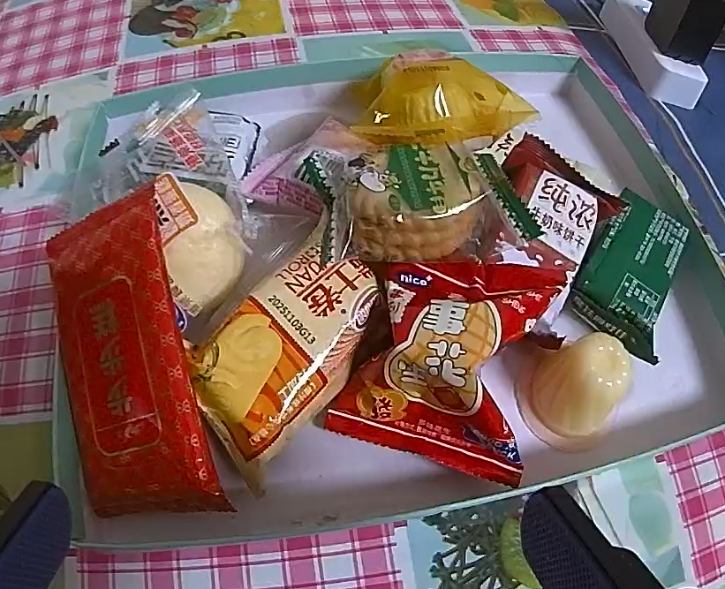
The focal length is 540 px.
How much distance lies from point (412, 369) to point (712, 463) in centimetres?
15.8

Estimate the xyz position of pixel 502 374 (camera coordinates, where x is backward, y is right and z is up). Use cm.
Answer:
(-21.9, 5.9, -3.2)

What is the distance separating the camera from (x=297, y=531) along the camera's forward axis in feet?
0.534

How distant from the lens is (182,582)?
0.171 metres

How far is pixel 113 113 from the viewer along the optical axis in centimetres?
26.4

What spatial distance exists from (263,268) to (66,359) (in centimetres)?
8.3

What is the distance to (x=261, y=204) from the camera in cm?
23.0

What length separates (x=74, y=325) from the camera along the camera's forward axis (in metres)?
0.181

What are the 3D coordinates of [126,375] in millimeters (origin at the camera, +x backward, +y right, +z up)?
(-169, -79, -27)

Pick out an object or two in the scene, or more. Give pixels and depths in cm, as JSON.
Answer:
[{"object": "yellow wrapped cake", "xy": [437, 103], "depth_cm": 21.4}, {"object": "pale jelly cup", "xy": [578, 386], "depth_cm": 18.8}, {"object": "shallow teal-rimmed tray", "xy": [645, 170], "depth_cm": 26.5}, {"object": "green sachet", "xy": [631, 262], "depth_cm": 22.1}, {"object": "black charger", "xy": [675, 37], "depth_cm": 30.6}, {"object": "long red packet", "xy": [132, 359], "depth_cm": 16.9}]

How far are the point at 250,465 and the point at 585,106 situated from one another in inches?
11.09

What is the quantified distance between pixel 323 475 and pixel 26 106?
1.027ft

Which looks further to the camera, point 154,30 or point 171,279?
point 154,30

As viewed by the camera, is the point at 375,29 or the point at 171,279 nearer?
the point at 171,279

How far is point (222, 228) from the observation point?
0.644 ft

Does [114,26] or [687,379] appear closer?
[687,379]

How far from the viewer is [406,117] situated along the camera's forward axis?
0.714ft

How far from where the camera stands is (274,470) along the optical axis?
0.638 ft
